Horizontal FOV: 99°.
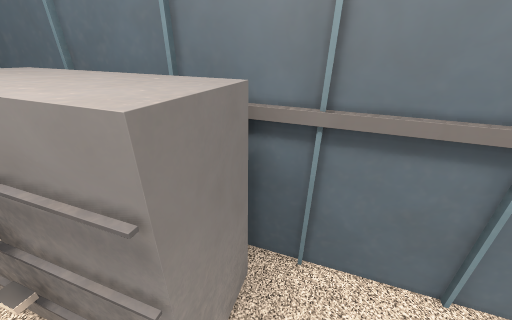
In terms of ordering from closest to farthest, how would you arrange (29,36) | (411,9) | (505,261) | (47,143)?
(47,143) → (411,9) → (505,261) → (29,36)

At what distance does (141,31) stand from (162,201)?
4.288 ft

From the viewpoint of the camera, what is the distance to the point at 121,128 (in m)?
0.453

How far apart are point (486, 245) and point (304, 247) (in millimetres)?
1021

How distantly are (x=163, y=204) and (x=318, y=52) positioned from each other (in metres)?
1.018

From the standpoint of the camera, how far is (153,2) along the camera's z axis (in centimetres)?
128.0

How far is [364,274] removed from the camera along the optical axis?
5.194 ft

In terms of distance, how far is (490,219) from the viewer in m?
1.160

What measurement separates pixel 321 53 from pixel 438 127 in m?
0.653

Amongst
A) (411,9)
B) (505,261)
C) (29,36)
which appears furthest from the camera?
(29,36)

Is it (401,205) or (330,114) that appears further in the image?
(401,205)

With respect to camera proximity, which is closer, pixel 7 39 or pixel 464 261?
pixel 464 261

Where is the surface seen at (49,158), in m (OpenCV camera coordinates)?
(-0.556, -0.004, 0.587)

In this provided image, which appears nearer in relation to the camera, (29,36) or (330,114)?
(330,114)

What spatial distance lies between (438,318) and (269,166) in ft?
4.637

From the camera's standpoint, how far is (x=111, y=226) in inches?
21.21

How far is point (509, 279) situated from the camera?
125.9 centimetres

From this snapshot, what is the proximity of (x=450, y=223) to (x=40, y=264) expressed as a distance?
77.65 inches

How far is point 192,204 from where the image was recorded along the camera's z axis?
2.401 feet

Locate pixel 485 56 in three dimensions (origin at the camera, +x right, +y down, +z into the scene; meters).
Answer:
(0.964, -0.435, 0.916)

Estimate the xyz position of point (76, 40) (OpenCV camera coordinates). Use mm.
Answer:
(-1295, -862, 1573)

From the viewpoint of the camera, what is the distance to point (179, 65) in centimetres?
138.9

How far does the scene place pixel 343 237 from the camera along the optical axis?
1.513 metres
